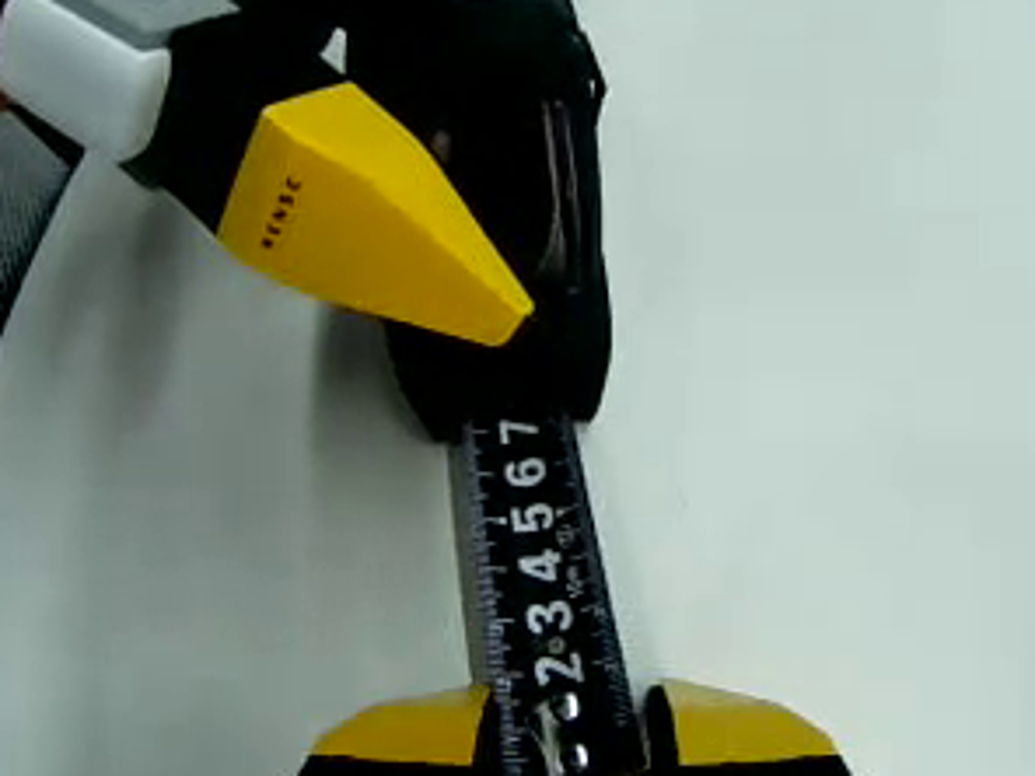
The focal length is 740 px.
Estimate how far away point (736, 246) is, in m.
0.19
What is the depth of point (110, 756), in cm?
11.5
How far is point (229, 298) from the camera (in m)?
0.19
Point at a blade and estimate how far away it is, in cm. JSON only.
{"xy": [533, 536], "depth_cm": 12.9}
